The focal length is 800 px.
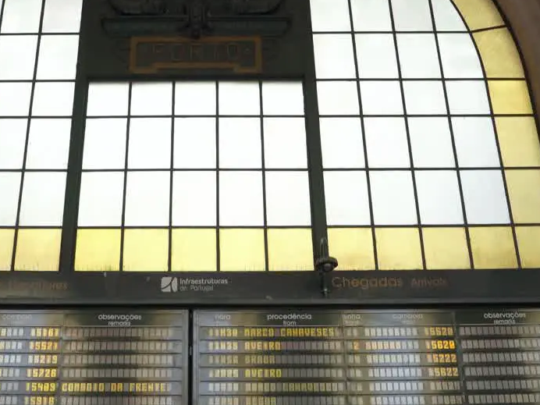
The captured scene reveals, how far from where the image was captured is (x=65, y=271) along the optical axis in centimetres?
724

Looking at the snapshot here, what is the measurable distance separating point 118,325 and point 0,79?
310 cm

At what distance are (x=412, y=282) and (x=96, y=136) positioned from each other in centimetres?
340

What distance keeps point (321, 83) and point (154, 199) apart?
7.13 ft

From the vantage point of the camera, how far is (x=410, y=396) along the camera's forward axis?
682cm

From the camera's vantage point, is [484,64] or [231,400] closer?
[231,400]

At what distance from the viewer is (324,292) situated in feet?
23.8

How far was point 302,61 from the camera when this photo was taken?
8490 mm

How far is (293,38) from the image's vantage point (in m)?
8.62

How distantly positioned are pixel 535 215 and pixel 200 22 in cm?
390

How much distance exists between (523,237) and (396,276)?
1.35 meters

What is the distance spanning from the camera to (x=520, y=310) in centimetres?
723

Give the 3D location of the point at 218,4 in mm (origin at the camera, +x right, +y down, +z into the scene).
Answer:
(-560, -2164, 8718)

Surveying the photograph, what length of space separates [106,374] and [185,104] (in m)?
2.95

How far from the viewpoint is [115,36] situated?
8480 millimetres

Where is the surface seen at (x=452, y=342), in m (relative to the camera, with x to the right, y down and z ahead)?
(1.57, 1.21, 7.07)

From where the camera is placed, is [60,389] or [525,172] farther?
[525,172]

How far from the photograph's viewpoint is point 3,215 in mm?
7517

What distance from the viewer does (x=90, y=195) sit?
7.66 meters

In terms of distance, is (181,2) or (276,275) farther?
(181,2)

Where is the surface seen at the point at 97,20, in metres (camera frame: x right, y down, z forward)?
(-1.86, -1.97, 8.55)
